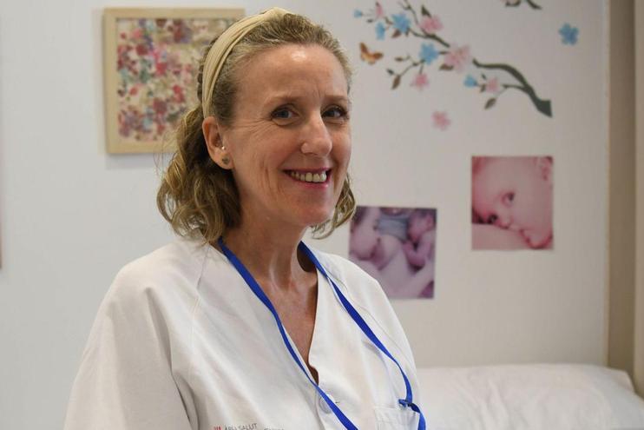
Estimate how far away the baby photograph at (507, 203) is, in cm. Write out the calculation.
Endpoints: (512, 156), (512, 249)
Physical size ≈ 31.6 cm
Size in pixels = 249 - 156 = 93 px
Focal length ≈ 810 px
Depth = focal length × physical size / size in pixels = 810 × 31.6 / 93 = 275.2 cm
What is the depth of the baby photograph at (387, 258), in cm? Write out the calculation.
Endpoints: (393, 207), (394, 299)
Physical size ≈ 30.5 cm
Size in pixels = √((394 - 393)² + (299 - 207)²) = 92 px
Depth = focal length × physical size / size in pixels = 810 × 30.5 / 92 = 268.5 cm
